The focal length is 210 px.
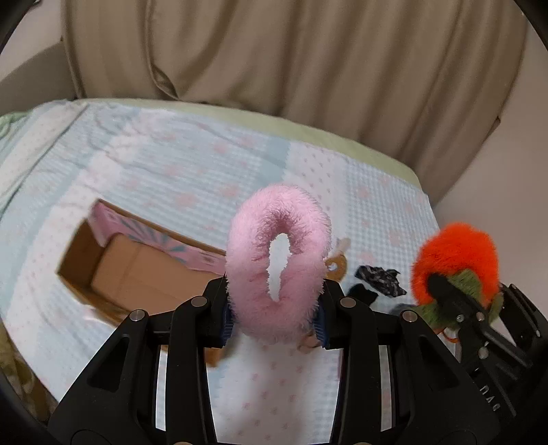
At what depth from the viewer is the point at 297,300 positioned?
75 mm

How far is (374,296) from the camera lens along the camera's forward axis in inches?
14.79

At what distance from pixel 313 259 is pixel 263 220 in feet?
0.082

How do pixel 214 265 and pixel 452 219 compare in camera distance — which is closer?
pixel 214 265

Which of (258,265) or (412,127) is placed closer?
(258,265)

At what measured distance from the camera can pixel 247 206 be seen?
82 millimetres

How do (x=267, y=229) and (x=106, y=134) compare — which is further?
(x=106, y=134)

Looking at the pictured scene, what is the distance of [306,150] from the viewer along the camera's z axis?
632mm

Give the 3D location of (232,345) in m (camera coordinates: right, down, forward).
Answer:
(-0.072, 0.229, 0.300)

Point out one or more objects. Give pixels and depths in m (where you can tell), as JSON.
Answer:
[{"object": "patterned blue-and-white bedspread", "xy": [171, 178], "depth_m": 0.484}, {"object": "brown plush", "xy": [337, 263], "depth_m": 0.386}, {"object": "black scrunchie", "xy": [378, 279], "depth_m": 0.384}, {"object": "fluffy pink ring-shaped scrunchie", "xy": [279, 239]}, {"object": "open cardboard box", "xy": [136, 274], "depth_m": 0.333}]

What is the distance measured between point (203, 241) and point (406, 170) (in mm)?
787

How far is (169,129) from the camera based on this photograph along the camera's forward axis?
59.5 centimetres

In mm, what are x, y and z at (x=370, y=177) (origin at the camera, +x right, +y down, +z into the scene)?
(308, -106, 621)

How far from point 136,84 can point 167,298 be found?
93.1cm

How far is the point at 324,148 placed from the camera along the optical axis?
66.2 centimetres

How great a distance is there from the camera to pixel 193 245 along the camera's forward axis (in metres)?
0.307

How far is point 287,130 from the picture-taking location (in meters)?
0.697

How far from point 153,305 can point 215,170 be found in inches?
13.99
